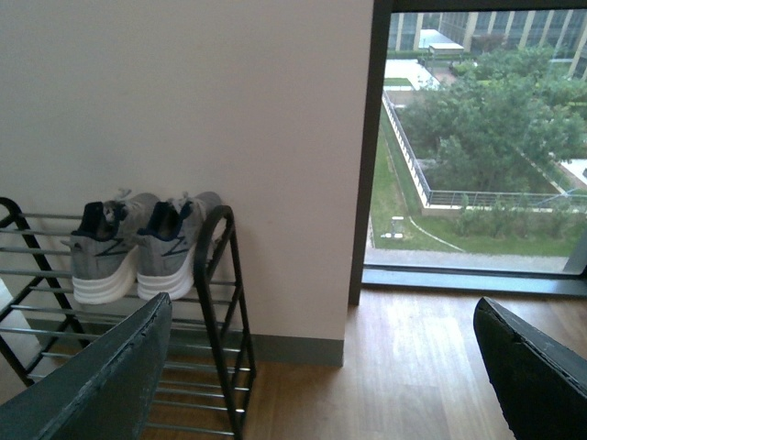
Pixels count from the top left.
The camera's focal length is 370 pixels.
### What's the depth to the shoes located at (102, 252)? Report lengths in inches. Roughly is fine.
22 in

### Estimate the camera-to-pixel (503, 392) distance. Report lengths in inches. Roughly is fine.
3 in

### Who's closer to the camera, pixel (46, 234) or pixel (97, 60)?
pixel (97, 60)

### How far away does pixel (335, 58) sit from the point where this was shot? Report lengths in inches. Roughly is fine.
21 in

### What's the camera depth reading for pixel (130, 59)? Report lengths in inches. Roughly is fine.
22 in

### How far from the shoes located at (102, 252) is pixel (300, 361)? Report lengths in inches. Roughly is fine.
23 in

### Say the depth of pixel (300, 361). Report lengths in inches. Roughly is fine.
37 in

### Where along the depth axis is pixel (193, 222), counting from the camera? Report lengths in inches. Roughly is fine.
24 in

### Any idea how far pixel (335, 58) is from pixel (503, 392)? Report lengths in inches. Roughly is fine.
21 in

